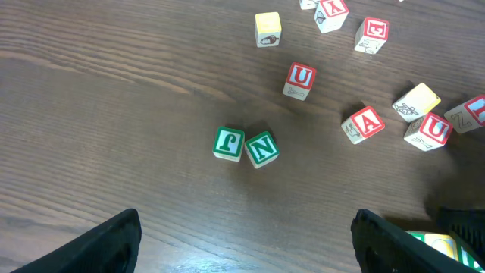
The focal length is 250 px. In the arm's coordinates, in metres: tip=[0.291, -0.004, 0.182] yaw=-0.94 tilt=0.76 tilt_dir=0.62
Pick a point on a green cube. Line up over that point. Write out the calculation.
Green cube: pixel (261, 148)
Spot straight below the gripper: (240, 216)
Offset right in the picture ≈ 0.021 m
Offset up in the picture ≈ 0.071 m
Picture right, in the arm's axes = (cos(yaw), sin(yaw)) = (cos(-0.94), sin(-0.94)) = (0.590, -0.808)
Picture up, in the arm's axes = (-sin(yaw), cos(yaw)) = (0.808, 0.590)
Move = offset right × picture right + offset up × picture up = 0.021 × (0.590, -0.808) + 0.071 × (0.808, 0.590) = (0.070, 0.025) m
Target = tip + move = (0.291, -0.004) + (0.070, 0.025) = (0.361, 0.021) m
Length of the move = √(0.070² + 0.025²) = 0.074 m
Lined up already (within 0.02 m)? 0.074 ≥ 0.02, so no
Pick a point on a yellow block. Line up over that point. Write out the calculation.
Yellow block: pixel (268, 25)
Spot straight below the gripper: (240, 216)
Offset right in the picture ≈ 0.032 m
Offset up in the picture ≈ 0.230 m
Picture right, in the arm's axes = (cos(yaw), sin(yaw)) = (cos(-0.94), sin(-0.94)) = (0.590, -0.808)
Picture up, in the arm's axes = (-sin(yaw), cos(yaw)) = (0.808, 0.590)
Move = offset right × picture right + offset up × picture up = 0.032 × (0.590, -0.808) + 0.230 × (0.808, 0.590) = (0.205, 0.110) m
Target = tip + move = (0.291, -0.004) + (0.205, 0.110) = (0.496, 0.106) m
Length of the move = √(0.205² + 0.110²) = 0.233 m
Lined up already (within 0.02 m)? 0.233 ≥ 0.02, so no
